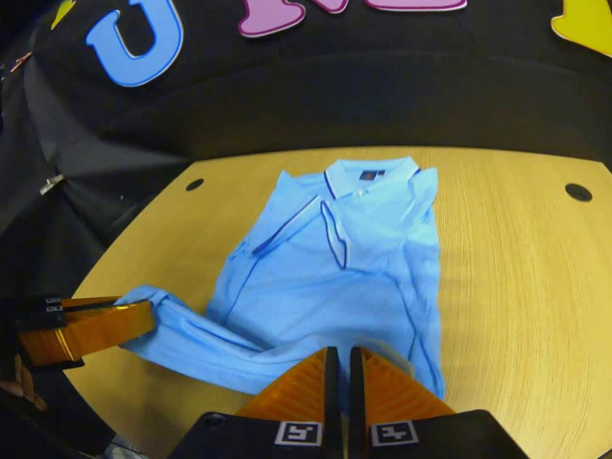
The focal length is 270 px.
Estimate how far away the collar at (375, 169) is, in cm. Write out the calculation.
True size: about 15.6 cm
Opposite edges: (326, 181), (413, 161)
Size in the image = sqrt((413 - 326)^2 + (181 - 161)^2) = 89 px
Distance from the camera = focal length * true size / size in the image = 270 * 15.6 / 89 = 47.3 cm
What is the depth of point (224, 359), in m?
0.164
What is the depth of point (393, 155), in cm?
49.4
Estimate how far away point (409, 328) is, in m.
0.238
